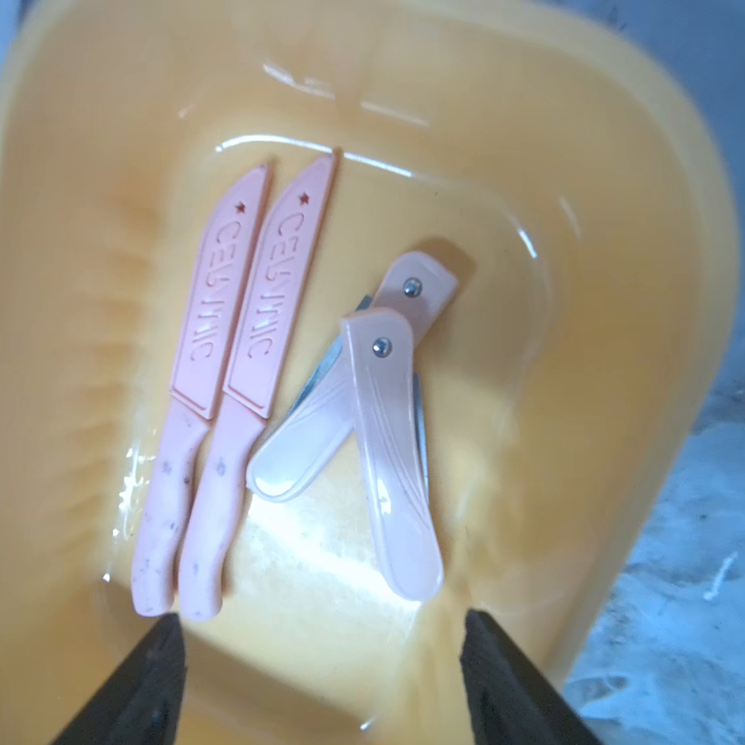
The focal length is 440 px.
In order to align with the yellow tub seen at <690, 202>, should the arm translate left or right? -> right
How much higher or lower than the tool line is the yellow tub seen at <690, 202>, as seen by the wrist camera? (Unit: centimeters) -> up 8
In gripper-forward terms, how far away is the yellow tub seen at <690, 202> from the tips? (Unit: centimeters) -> 2
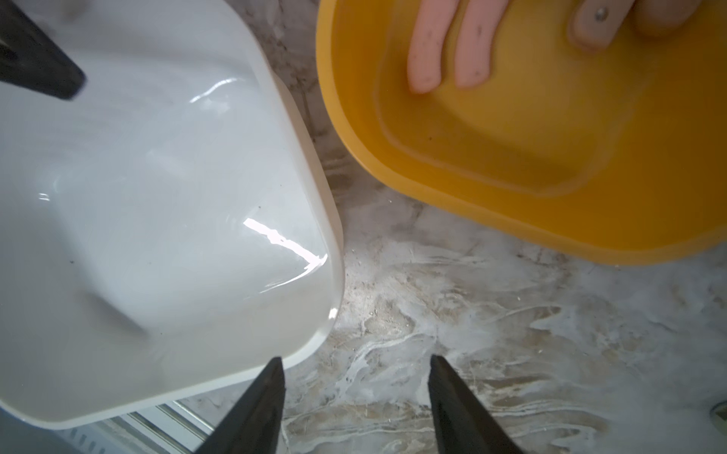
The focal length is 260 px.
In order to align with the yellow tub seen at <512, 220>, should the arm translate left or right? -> right
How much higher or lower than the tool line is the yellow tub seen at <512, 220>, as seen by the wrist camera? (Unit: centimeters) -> up 5
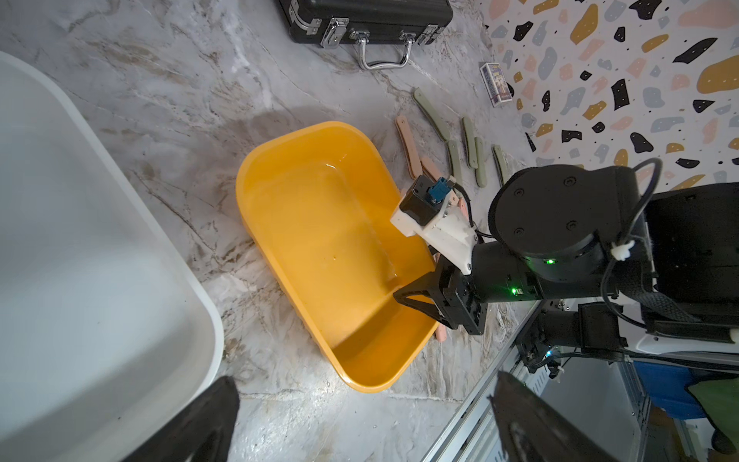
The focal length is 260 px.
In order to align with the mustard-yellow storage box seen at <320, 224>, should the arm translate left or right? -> left
